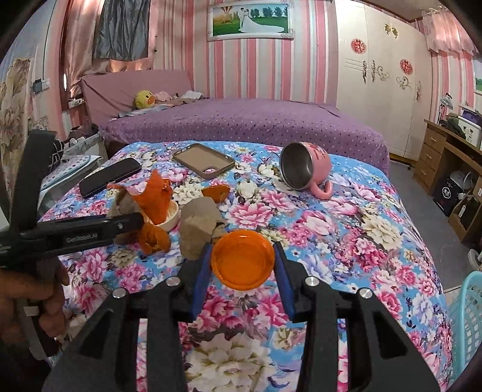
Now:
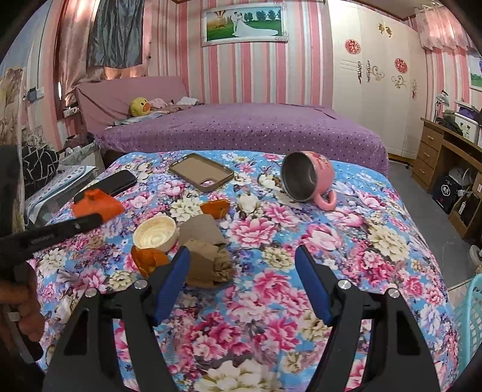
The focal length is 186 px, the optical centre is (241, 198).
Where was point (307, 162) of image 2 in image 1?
[304, 152]
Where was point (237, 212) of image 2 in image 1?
[236, 197]
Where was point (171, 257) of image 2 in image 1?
[172, 237]
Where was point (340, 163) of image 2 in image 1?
[338, 157]
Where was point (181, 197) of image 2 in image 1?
[183, 183]
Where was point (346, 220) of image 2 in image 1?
[340, 208]
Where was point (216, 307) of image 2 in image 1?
[212, 281]
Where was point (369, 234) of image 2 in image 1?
[363, 223]
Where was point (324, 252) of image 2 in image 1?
[318, 236]
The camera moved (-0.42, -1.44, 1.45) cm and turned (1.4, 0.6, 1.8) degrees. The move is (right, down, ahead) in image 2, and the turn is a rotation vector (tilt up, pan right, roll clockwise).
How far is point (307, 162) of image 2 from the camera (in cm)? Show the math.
Match in image 1: (304, 152)
Lens distortion: small
With the camera's turn undone = (304, 152) rotated by (-1.4, -0.6, -1.8) degrees = (300, 155)
Shift in x = 300 - 307 = -7 px, too small to triangulate
Estimated depth ~ 27.5 cm
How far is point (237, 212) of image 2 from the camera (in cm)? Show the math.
Match in image 1: (236, 197)
Lens distortion: small
With the camera's turn undone = (236, 197) rotated by (-1.4, -0.6, -1.8) degrees = (234, 202)
Shift in y = 202 - 212 = -10 px
Pixels from centre = 202 - 198 = 4 px
Depth = (focal length * move down - pixels from centre * move ahead) / shift = (186 * (-1.44) - 4 * 1.45) / (-10) = (-267.84 - 5.8) / (-10) = -273.64 / (-10) = 27.4 cm
